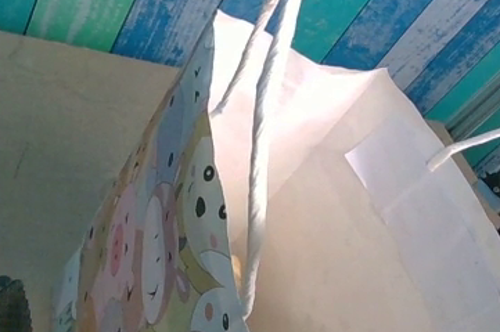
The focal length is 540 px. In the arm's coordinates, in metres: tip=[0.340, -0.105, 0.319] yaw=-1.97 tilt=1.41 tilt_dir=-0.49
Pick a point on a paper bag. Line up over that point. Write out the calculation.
Paper bag: at (171, 309)
Spot straight below the gripper: below the image
Error right in the image ≈ 0.010 m
Error up in the image ≈ 0.049 m
Image right, in the arm's axes = (cos(yaw), sin(yaw)) = (cos(-1.97), sin(-1.97)) = (-0.389, -0.921)
Image up, in the arm's axes = (-sin(yaw), cos(yaw)) = (0.921, -0.389)
Move = error right * image right + error up * image up = 0.010 * (-0.389, -0.921) + 0.049 * (0.921, -0.389) = (0.041, -0.028) m
Goal = tip + move = (0.340, -0.105) + (0.041, -0.028) = (0.381, -0.133) m
Length of the move = sqrt(0.041^2 + (-0.028)^2) = 0.050 m
Lined up before moving (within 0.02 m)? 0.050 >= 0.02, so no
